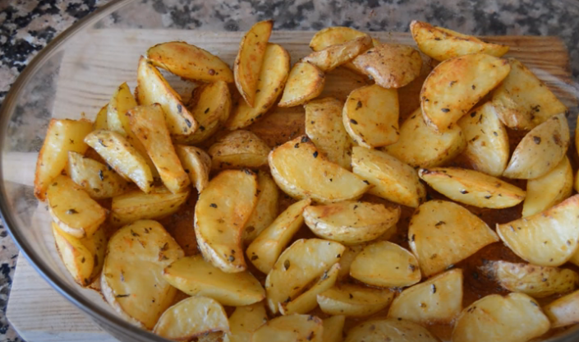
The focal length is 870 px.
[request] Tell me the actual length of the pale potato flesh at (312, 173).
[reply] I'd put the pale potato flesh at (312, 173) at 58 mm.
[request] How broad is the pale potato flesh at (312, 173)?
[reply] About 27 mm.
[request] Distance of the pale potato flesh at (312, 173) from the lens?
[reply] Looks like 505 mm.
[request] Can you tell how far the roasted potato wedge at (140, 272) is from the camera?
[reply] I'd estimate 479 mm.
